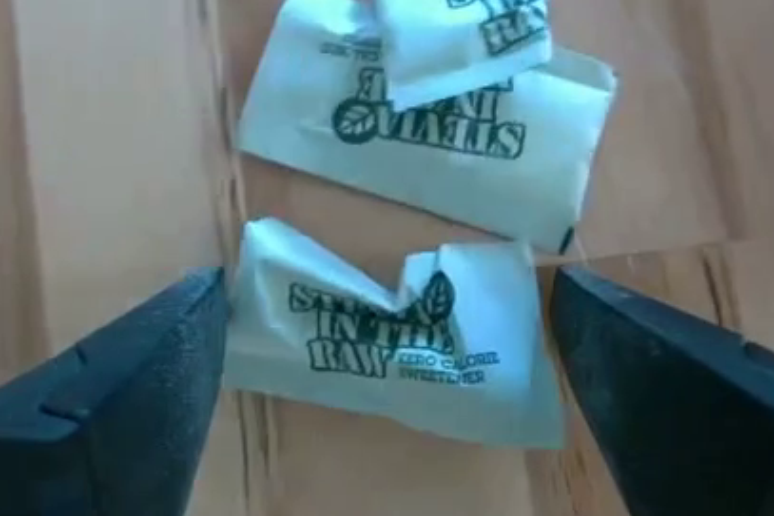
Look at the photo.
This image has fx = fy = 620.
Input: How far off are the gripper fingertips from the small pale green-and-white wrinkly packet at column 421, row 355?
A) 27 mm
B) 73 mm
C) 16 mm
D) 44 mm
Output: C
